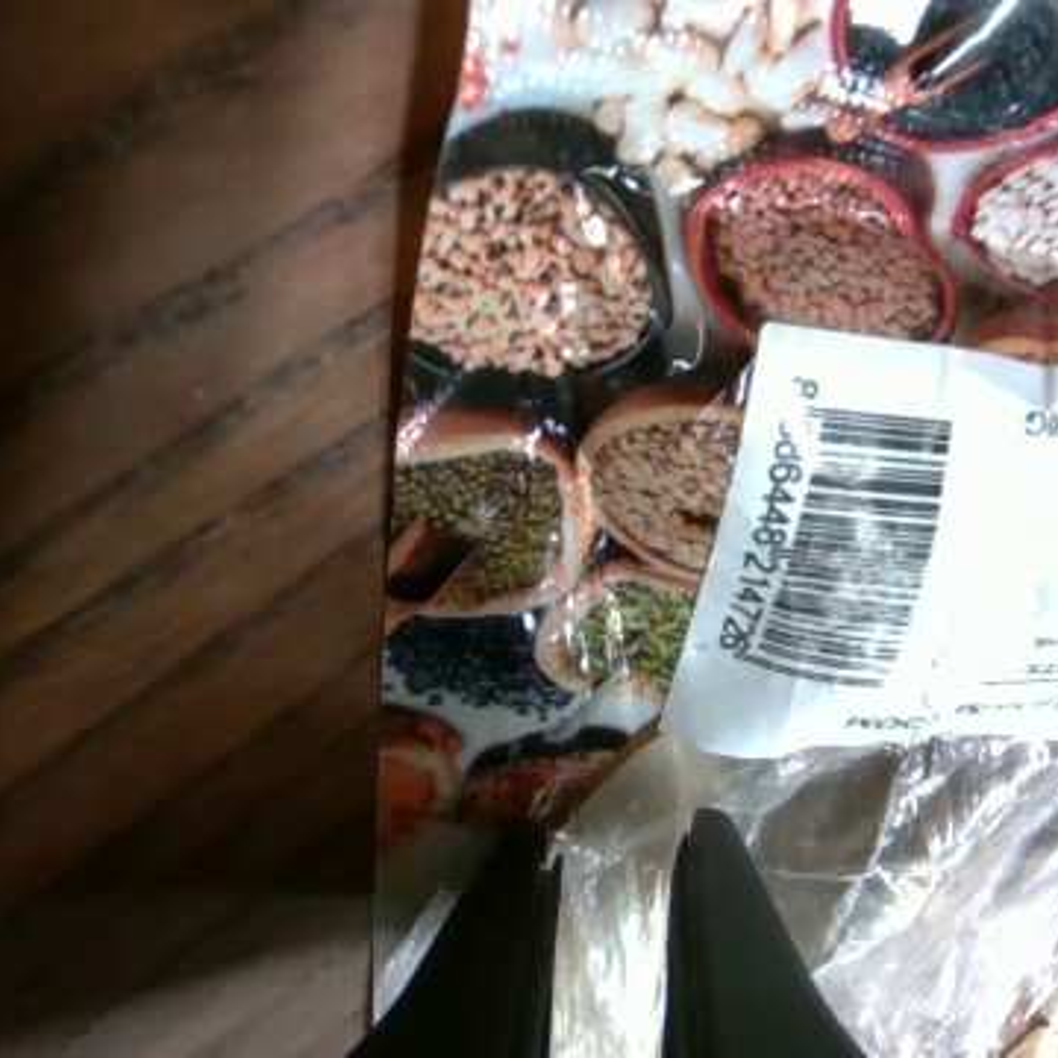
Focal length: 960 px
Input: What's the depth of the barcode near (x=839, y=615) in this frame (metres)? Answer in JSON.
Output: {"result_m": 0.086}
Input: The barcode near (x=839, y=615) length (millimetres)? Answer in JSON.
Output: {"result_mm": 25}
